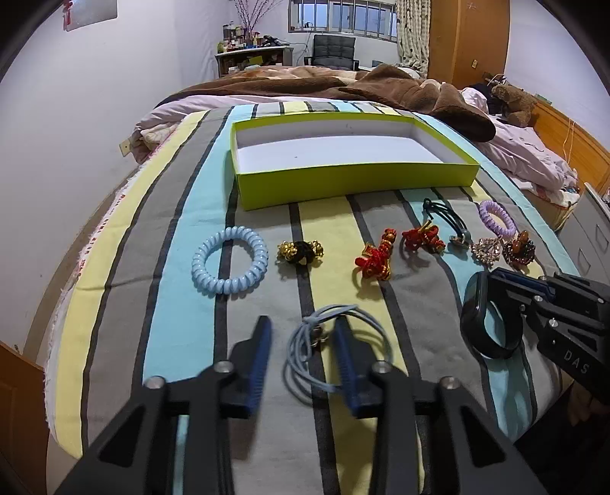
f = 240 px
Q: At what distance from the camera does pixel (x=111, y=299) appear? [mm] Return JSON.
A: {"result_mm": 131}
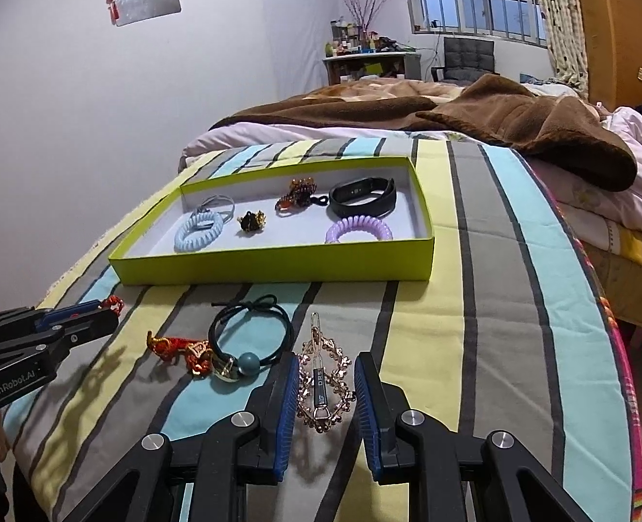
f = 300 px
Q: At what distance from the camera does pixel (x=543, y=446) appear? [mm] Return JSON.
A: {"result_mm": 89}
